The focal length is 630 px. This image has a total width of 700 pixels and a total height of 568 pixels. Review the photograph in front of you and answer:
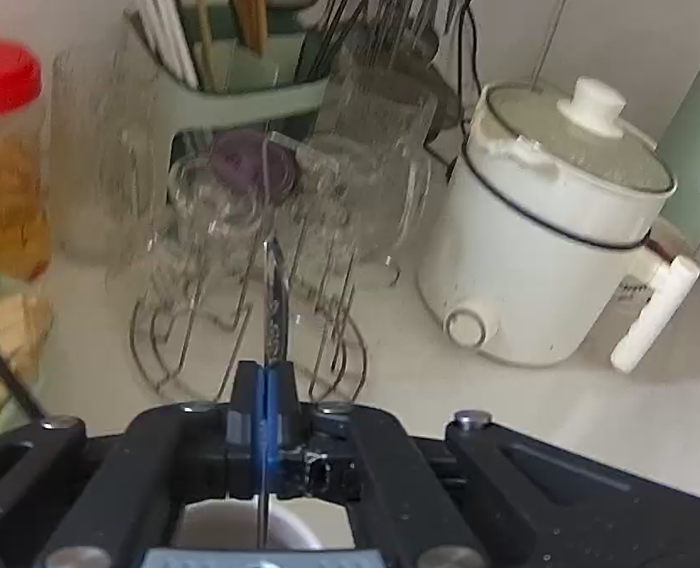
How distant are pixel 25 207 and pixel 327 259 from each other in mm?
223

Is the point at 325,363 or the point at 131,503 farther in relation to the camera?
the point at 325,363

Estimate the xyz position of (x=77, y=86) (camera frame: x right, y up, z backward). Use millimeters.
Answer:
(-192, 139, -405)

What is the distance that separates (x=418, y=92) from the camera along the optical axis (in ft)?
1.734

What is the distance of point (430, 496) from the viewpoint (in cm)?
7.8

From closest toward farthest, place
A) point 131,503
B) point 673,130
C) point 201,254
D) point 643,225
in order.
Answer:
point 131,503 → point 201,254 → point 643,225 → point 673,130

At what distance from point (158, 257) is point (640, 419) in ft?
1.404

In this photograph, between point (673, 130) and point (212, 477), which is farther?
point (673, 130)

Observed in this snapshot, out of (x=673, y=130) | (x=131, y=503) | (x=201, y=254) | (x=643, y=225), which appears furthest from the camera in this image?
(x=673, y=130)

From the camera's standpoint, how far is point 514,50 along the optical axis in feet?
3.259

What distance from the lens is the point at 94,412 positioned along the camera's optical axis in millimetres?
378

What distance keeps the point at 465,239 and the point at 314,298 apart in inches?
5.15

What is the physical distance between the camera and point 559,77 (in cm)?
109.7

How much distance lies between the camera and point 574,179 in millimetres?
418

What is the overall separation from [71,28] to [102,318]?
0.235 meters

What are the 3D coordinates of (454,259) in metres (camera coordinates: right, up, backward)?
(0.085, 0.019, -0.513)

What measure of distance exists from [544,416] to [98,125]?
412 millimetres

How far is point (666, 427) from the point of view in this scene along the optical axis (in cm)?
51.9

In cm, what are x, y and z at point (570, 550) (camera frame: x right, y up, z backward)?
(2.6, -3.1, -6.6)

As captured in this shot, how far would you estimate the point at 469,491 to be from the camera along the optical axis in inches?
3.41

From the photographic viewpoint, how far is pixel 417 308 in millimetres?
557

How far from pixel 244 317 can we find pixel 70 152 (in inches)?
7.16

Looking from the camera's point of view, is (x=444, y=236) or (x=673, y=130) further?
(x=673, y=130)
